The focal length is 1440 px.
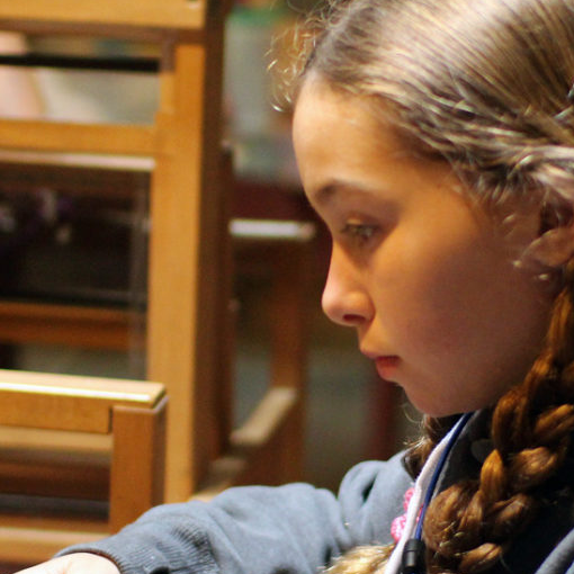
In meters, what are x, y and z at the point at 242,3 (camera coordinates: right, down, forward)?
(-0.16, -1.00, 5.12)

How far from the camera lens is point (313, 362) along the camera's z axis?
4.37m

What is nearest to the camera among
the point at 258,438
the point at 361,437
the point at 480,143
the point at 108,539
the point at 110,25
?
the point at 480,143

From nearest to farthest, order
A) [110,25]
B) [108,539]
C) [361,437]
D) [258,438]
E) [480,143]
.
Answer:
[480,143] < [108,539] < [110,25] < [258,438] < [361,437]

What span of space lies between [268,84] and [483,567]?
9.99 ft

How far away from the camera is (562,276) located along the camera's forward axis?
29.7 inches

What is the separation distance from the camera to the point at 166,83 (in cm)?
138

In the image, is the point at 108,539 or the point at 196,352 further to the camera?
the point at 196,352

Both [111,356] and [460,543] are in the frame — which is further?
[111,356]

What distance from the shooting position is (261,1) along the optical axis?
5244 mm

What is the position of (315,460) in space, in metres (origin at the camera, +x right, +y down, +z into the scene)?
(0.07, 0.41, 3.36)

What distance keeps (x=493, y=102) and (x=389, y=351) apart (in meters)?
0.14

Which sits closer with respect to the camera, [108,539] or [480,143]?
[480,143]

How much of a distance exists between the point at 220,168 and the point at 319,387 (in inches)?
104

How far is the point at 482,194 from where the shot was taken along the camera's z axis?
0.73 meters

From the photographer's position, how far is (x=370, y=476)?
1.05 metres

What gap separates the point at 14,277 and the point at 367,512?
0.93 m

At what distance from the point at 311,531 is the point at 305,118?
1.19ft

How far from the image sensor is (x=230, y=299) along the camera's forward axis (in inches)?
64.3

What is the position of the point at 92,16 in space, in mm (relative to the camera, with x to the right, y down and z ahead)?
(-179, -249, 1342)

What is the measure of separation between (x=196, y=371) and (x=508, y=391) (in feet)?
2.15

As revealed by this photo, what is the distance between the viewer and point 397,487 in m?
1.00

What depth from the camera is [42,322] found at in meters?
1.81
